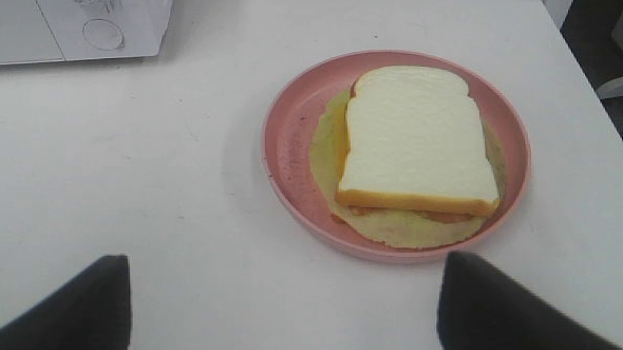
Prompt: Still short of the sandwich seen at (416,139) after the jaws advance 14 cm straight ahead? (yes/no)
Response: yes

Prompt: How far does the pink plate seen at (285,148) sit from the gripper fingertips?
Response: Around 32.2 cm to the pink plate seen at (285,148).

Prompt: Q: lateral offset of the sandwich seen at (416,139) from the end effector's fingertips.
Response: Looks like 10.2 cm right.

